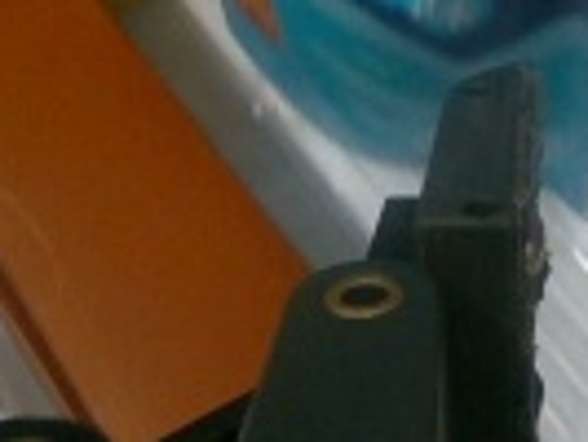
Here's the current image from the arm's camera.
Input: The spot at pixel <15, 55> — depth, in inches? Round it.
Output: Close to 8in.
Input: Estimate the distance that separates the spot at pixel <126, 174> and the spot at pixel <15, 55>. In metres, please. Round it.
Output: Straight line: 0.04m.
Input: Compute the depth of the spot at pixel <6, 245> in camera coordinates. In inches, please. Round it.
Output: Maybe 8in.
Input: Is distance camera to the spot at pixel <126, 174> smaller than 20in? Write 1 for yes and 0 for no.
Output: 1
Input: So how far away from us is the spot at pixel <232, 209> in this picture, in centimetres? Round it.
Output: I'd say 19cm.
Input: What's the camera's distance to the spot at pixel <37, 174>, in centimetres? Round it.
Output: I'd say 20cm.
